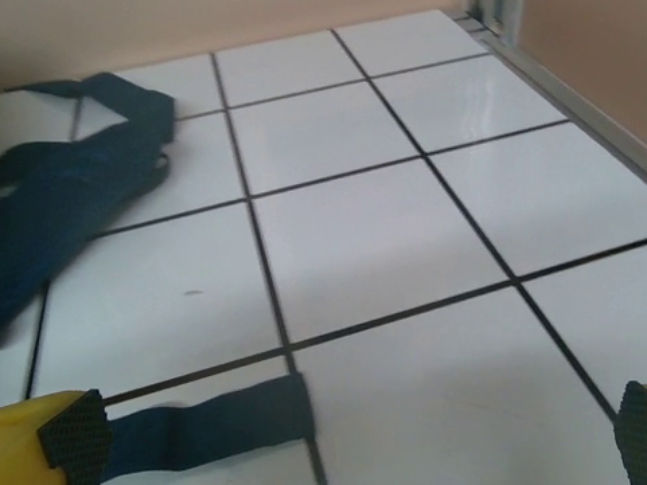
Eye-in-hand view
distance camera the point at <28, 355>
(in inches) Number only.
8.8
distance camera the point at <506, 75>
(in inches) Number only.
13.8
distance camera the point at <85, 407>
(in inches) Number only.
3.6
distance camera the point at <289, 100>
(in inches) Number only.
14.0
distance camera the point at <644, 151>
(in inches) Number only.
12.8
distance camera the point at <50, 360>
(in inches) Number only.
8.7
